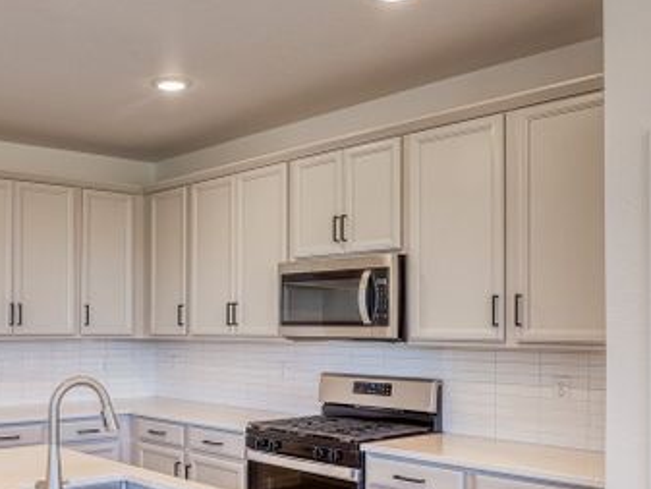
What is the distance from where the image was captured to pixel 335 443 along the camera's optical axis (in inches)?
145

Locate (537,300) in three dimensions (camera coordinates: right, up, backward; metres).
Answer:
(0.82, -0.24, -3.47)

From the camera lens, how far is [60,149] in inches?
213

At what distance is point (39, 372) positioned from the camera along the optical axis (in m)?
5.11

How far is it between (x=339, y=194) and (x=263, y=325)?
0.87m

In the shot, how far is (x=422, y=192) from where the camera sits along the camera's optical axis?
387cm

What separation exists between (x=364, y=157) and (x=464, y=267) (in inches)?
31.3

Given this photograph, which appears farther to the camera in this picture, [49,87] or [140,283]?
[140,283]

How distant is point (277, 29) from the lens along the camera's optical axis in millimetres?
3407

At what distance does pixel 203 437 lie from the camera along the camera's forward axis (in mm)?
4415

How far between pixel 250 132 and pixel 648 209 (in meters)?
2.88

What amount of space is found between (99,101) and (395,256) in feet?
5.76

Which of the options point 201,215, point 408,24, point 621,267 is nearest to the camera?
point 621,267

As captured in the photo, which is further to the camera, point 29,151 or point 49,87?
point 29,151

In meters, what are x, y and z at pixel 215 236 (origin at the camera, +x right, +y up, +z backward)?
(-0.68, 0.04, -4.91)

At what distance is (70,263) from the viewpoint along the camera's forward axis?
4989 mm

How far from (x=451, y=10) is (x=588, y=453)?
1.84 m

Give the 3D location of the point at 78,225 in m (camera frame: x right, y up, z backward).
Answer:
(-1.58, 0.13, -5.06)

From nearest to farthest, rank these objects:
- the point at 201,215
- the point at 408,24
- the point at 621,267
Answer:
the point at 621,267, the point at 408,24, the point at 201,215

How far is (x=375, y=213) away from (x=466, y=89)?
0.72 meters

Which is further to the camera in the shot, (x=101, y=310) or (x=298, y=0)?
(x=101, y=310)

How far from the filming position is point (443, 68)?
406cm

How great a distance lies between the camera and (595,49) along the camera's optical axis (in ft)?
12.2
